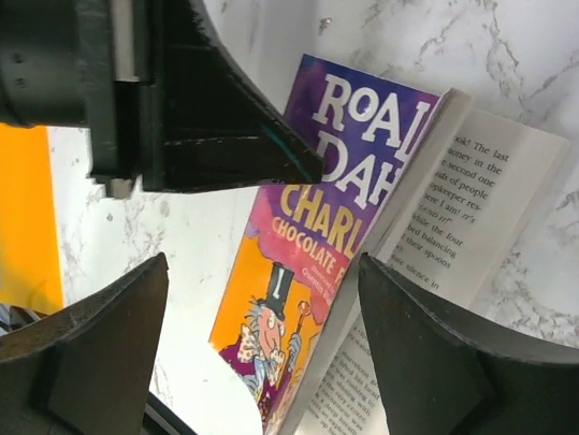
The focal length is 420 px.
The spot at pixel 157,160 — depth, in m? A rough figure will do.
The spot at pixel 157,160 sits about 0.17 m away.
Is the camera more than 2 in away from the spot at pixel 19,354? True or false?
true
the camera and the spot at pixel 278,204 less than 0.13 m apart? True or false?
false
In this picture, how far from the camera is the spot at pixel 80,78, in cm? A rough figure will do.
Close to 15 cm.
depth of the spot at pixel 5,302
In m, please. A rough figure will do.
It's about 0.58 m away.
